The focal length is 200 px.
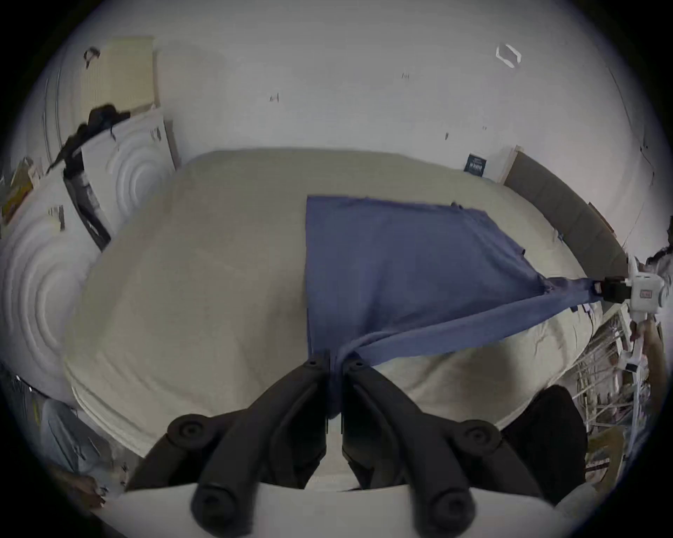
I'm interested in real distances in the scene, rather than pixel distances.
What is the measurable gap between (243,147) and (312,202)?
79.3cm

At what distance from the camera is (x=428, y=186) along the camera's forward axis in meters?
0.675

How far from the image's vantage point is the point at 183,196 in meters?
0.487

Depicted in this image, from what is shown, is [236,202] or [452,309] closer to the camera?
[452,309]

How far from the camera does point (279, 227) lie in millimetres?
409

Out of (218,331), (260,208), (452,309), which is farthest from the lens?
(260,208)

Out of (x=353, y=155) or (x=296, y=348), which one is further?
(x=353, y=155)

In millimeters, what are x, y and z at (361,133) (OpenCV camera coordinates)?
(134, -733, 901)

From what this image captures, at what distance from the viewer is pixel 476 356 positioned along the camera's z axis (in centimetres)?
26.8

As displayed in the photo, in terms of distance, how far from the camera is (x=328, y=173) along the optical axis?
633mm

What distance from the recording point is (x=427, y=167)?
2.938 feet

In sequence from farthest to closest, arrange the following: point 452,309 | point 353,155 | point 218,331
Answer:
point 353,155
point 452,309
point 218,331

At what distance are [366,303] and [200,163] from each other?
3.149 ft

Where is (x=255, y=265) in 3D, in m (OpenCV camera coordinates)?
(-0.147, -0.008, 0.339)

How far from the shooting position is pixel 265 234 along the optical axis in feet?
1.284

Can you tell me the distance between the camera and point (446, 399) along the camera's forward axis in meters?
0.220

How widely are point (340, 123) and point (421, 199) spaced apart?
2.149ft

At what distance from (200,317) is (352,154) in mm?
926

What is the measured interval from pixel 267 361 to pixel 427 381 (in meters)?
0.231

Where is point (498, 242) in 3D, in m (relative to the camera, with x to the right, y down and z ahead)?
(0.479, -0.080, 0.461)

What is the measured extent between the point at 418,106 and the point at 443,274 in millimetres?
1004

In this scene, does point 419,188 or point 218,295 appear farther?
point 419,188

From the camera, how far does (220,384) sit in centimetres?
20.7
